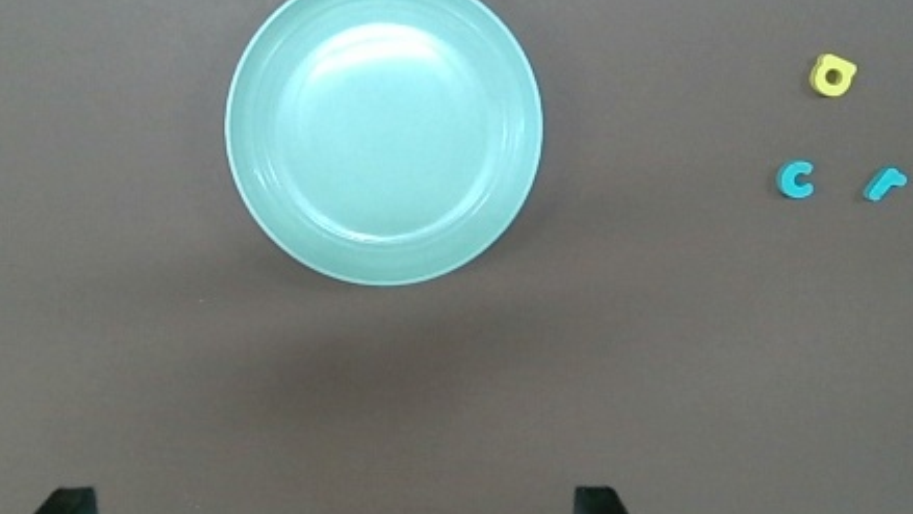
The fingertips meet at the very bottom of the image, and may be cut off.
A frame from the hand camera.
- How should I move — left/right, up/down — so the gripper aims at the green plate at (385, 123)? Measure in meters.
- 0.008m right / 0.080m up
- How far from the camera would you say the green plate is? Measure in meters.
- 0.517m
